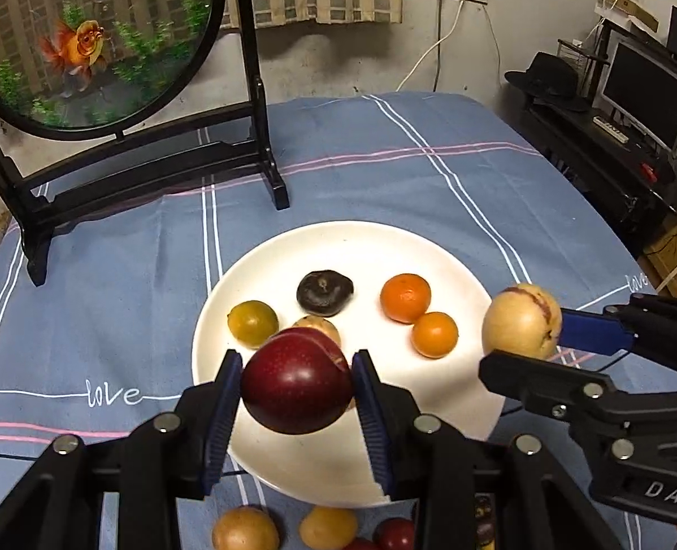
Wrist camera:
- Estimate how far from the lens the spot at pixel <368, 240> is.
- Approx. 34.1 cm
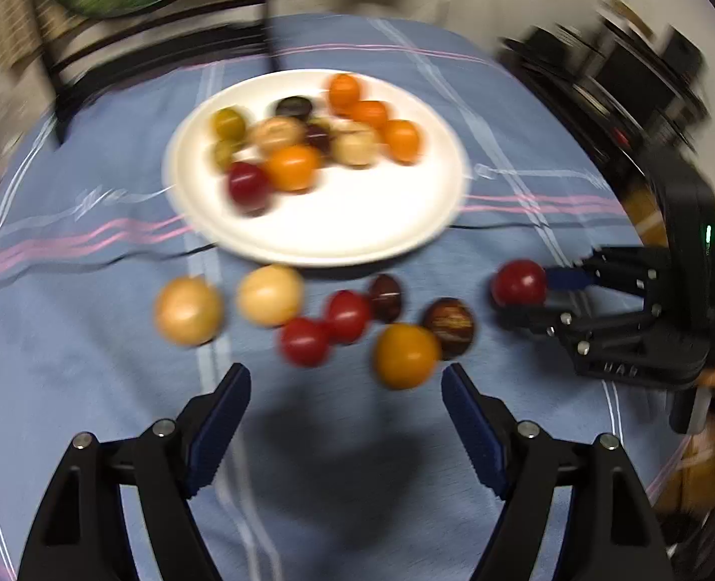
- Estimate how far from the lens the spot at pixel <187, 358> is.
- Approx. 17.6 cm
